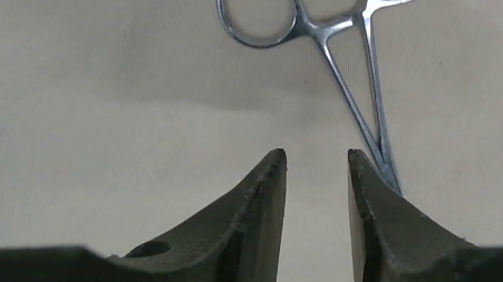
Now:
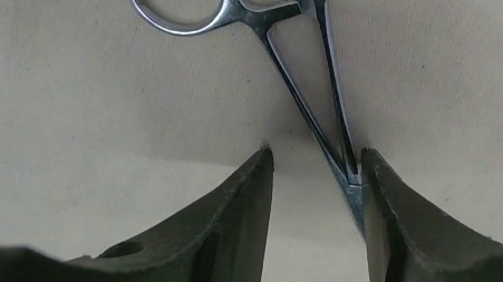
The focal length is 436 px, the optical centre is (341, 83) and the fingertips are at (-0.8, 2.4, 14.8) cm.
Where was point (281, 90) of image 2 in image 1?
[332, 88]
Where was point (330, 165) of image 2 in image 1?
[369, 147]
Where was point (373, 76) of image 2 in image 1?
[403, 72]
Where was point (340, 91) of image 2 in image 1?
[377, 86]
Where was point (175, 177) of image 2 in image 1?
[240, 166]
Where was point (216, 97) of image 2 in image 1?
[281, 96]
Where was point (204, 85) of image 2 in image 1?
[272, 87]
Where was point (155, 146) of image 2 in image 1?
[227, 141]
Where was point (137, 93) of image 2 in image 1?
[217, 96]
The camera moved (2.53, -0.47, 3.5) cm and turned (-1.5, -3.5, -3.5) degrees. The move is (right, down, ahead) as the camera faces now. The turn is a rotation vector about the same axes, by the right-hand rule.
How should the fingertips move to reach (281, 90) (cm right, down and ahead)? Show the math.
Match in image 1: (332, 88)
Lens distortion: small
Corrected for the turn = (332, 88) rotated by (1.5, 3.5, 3.5) degrees = (359, 77)
Shift in x = 359 − 281 = 78 px
Pixels from centre = 359 − 341 = 18 px
Depth = (focal length × move right − pixels from centre × move ahead) ÷ shift = (436 × 2.53 − 18 × 3.5) ÷ 78 = (1103.08 − 63) ÷ 78 = 1040.08 ÷ 78 = 13.3 cm
Right of the camera = (x − centre x) × depth ÷ focal length = (281 − 341) × 13.3 ÷ 436 = -1.8 cm
Down from the camera = (y − centre y) × depth ÷ focal length = (90 − 83) × 13.3 ÷ 436 = 0.2 cm
From the fingertips = (right, down, depth) − fingertips = (-1.8, 0.2, 13.3) − (-0.8, 2.4, 14.8) = (-1.0, -2.2, -1.5) cm
If I closed now, would that point be between the fingertips? no
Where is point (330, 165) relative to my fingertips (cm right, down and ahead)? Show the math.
Match in image 1: (369, 147)
Lens distortion: small
Corrected for the turn = (369, 147) rotated by (1.5, 3.5, 3.5) degrees = (392, 138)
Shift in x = 392 − 330 = 62 px
Pixels from centre = 392 − 341 = 51 px
Depth = (focal length × move right − pixels from centre × move ahead) ÷ shift = (436 × 2.53 − 51 × 3.5) ÷ 62 = (1103.08 − 178.5) ÷ 62 = 924.58 ÷ 62 = 14.9 cm
Right of the camera = (x − centre x) × depth ÷ focal length = (330 − 341) × 14.9 ÷ 436 = -0.4 cm
Down from the camera = (y − centre y) × depth ÷ focal length = (165 − 83) × 14.9 ÷ 436 = 2.8 cm
From the fingertips = (right, down, depth) − fingertips = (-0.4, 2.8, 14.9) − (-0.8, 2.4, 14.8) = (0.4, 0.4, 0.1) cm
If I closed now, would that point be between the fingertips? yes
